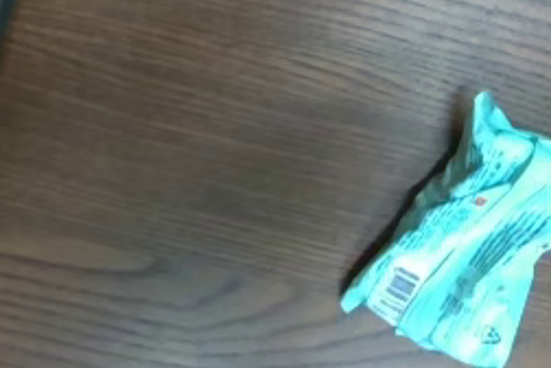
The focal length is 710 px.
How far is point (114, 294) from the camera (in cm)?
34.4
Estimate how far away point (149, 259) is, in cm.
34.2
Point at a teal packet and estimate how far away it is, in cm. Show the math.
Pixel: (519, 191)
Edges: (416, 343), (544, 139)
Size in the image = √((544 - 416)² + (343 - 139)²) = 241 px
True size ≈ 11.2 cm
Depth = focal length · true size / size in the image = 710 · 11.2 / 241 = 33.0 cm
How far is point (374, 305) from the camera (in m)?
0.33
